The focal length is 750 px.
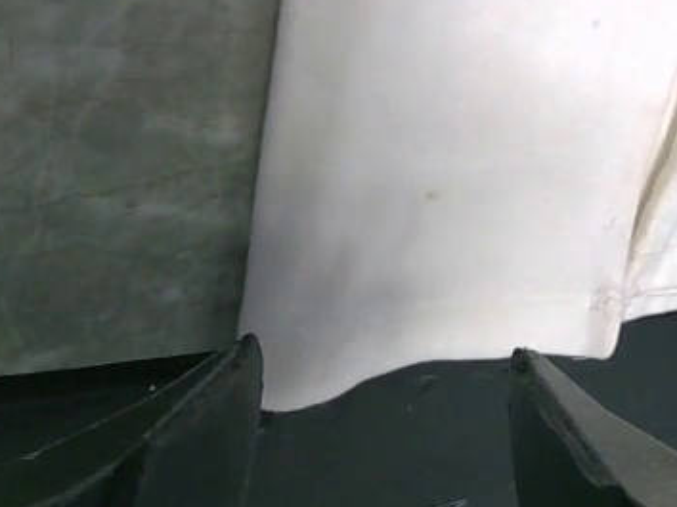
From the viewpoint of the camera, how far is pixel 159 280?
0.167 metres

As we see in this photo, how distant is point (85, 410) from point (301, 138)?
0.250 ft

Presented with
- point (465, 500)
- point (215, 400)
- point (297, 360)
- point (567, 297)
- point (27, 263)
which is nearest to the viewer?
point (215, 400)

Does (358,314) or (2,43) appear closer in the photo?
(2,43)

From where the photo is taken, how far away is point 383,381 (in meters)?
0.212

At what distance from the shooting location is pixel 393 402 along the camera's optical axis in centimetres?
21.7

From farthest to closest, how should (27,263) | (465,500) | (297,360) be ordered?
(465,500) → (297,360) → (27,263)

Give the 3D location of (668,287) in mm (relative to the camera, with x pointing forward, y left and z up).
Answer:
(261, -120, -13)

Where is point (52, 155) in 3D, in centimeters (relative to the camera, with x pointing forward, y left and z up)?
(14.5, 5.3, 1.8)

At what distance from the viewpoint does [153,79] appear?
0.148 m

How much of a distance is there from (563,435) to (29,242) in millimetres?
107

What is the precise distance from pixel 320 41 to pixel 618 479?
0.359ft

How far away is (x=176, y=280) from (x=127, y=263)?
1.2 centimetres

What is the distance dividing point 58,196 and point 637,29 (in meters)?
0.154

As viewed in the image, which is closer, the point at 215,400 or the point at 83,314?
the point at 215,400

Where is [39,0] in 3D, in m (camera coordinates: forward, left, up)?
(0.133, 0.050, 0.043)

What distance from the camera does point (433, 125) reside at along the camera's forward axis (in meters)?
0.180

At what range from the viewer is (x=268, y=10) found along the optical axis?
6.04 inches

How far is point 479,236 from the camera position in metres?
0.200

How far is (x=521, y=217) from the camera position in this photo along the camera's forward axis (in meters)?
0.206

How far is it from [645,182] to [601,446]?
0.161 metres

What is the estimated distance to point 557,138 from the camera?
20.2cm

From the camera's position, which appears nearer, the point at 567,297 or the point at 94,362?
the point at 94,362
